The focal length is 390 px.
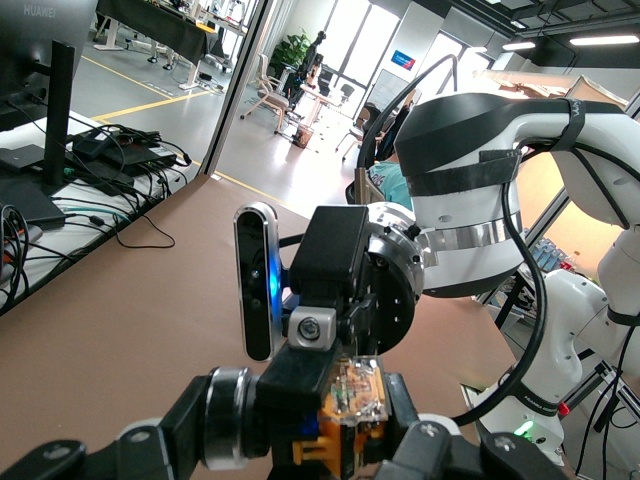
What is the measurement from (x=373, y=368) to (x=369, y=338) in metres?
0.055

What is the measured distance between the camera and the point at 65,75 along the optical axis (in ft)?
2.902

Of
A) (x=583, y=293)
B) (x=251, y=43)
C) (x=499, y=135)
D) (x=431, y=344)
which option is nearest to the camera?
(x=499, y=135)

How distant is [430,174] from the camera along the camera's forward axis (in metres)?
0.352

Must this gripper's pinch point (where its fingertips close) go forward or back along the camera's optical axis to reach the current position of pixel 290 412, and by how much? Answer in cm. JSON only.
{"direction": "back", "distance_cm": 3.5}

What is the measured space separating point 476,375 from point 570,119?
92.1 centimetres

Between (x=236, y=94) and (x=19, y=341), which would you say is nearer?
(x=19, y=341)

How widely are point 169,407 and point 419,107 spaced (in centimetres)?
57.5

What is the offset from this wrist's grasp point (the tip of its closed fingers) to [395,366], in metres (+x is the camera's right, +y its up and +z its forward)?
(0.194, -0.248, 0.817)

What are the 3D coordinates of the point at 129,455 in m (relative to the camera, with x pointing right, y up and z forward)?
(-0.052, -0.056, 0.103)

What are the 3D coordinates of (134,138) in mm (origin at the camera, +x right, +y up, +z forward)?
(-630, 353, 1286)

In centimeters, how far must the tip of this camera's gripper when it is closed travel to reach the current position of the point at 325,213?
9.3

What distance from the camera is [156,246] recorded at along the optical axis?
3.180 ft

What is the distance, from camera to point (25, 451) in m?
0.485

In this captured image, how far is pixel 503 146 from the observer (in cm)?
34.1

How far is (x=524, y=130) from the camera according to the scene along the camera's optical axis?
0.357m

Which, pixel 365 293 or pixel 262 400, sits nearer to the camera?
pixel 262 400

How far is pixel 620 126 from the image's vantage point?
1.254 feet

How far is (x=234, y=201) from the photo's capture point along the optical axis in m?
1.397

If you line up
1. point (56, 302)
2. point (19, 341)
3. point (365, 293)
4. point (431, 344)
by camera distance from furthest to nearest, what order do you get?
point (431, 344)
point (56, 302)
point (19, 341)
point (365, 293)

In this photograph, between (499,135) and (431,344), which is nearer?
(499,135)

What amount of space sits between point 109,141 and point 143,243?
425mm

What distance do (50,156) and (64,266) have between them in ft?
1.144

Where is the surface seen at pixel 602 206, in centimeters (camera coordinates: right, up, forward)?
(31.4, 4.2, 43.1)

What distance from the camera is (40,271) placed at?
2.399 feet

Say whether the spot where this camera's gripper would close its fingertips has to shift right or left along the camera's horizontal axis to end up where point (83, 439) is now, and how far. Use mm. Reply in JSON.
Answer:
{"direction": "left", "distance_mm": 317}

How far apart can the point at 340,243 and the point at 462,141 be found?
8.29 inches
